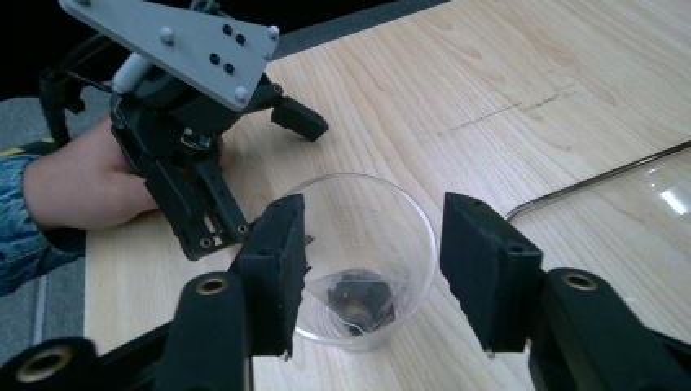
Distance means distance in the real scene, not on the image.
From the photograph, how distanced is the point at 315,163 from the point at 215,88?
0.427ft

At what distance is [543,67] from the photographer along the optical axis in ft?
0.99

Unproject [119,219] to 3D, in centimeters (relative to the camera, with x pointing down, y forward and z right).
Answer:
(1.6, 23.1, -14.8)

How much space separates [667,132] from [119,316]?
1.305 feet

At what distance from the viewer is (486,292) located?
0.255 ft

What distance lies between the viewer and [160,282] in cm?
23.6

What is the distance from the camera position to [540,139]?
26.3cm

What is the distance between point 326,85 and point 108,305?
0.781 feet

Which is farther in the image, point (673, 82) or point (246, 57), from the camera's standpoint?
point (673, 82)

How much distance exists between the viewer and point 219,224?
0.20 meters

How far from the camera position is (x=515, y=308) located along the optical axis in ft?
0.24

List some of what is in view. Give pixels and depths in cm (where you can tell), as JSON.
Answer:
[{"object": "cup", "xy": [364, 259]}, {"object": "table", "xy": [491, 74], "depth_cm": 30.4}]

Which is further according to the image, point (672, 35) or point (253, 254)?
point (672, 35)

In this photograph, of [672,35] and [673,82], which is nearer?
[673,82]

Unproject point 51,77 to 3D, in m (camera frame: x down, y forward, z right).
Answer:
(-0.063, 0.189, -0.158)

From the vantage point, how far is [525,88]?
0.954 ft

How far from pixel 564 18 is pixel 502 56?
0.264 ft

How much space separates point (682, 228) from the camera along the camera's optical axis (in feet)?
0.71
